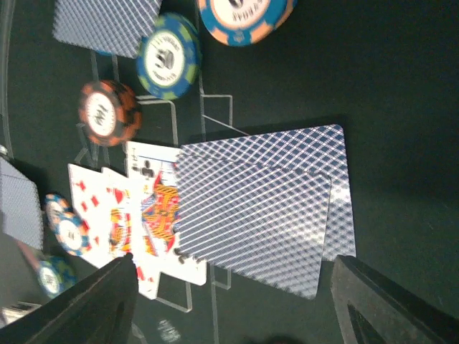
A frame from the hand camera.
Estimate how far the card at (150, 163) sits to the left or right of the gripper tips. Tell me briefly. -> It's 5.2 cm to the left.
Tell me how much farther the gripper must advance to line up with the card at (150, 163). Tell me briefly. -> About 8.8 cm, forward only.
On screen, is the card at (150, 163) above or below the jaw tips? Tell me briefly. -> In the photo, the card at (150, 163) is above the jaw tips.
